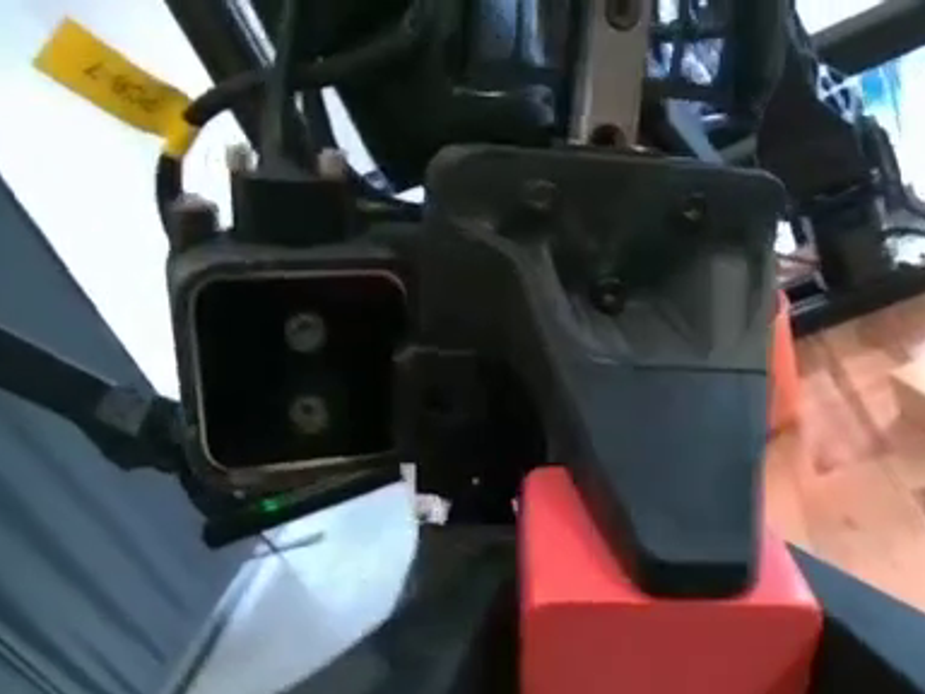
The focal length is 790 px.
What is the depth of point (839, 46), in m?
0.850
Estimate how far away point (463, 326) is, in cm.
12.4
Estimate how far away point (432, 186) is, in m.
0.118
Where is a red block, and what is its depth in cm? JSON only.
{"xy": [663, 678], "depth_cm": 7.9}
